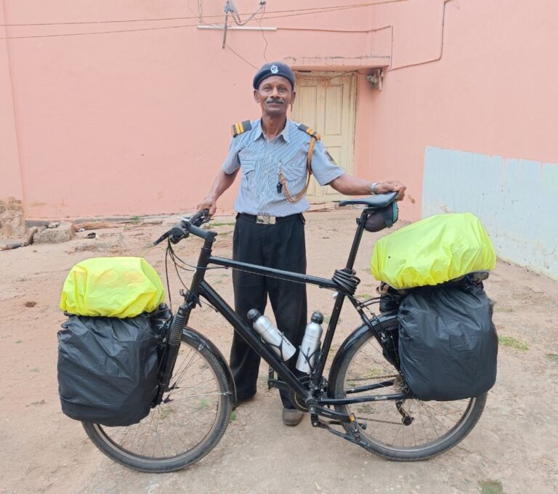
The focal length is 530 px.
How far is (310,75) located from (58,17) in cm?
397

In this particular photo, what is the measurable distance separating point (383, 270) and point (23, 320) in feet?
11.6

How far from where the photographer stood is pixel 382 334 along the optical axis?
95.9 inches

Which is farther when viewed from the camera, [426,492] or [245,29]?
[245,29]

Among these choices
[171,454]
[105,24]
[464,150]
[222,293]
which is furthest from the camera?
[105,24]

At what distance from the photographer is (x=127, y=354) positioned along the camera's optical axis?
2.21m

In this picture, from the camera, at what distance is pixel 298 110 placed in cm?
902

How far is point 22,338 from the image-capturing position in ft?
13.9

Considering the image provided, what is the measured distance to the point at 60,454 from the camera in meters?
2.78

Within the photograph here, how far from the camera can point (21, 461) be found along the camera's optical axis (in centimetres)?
274

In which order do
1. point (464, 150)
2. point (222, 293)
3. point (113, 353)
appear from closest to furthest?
point (113, 353), point (222, 293), point (464, 150)

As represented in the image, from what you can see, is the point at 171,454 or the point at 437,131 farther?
the point at 437,131

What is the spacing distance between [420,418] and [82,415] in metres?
1.70

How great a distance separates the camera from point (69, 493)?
245cm

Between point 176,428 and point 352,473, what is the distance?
96cm

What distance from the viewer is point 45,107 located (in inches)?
314

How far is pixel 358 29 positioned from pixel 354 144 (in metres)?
1.91

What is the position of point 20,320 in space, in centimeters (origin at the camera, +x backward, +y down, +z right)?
(-459, 63, -224)

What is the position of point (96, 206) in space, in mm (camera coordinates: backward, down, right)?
(-8438, -643, -2901)

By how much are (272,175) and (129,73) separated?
6.25 m

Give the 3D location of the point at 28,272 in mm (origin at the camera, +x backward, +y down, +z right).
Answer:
(-6023, 294, -2849)

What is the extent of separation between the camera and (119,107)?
8164 mm

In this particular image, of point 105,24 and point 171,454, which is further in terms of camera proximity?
point 105,24
